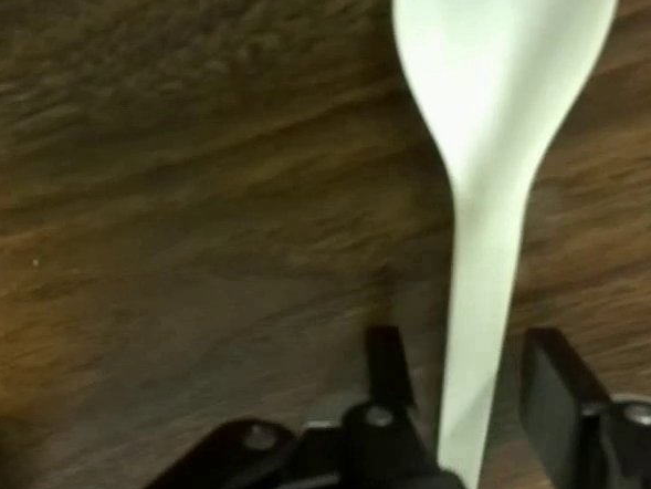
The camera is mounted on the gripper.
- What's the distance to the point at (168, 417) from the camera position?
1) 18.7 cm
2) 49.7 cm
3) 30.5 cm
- 1)
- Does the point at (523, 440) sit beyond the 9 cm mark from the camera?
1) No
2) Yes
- 2)
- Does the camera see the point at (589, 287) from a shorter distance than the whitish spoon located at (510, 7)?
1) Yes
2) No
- 2)
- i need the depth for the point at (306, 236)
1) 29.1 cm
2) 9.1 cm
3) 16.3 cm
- 3)
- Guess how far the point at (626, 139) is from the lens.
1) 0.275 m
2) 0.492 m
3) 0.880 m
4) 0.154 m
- 4)
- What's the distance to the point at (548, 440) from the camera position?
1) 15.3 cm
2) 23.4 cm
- 1)
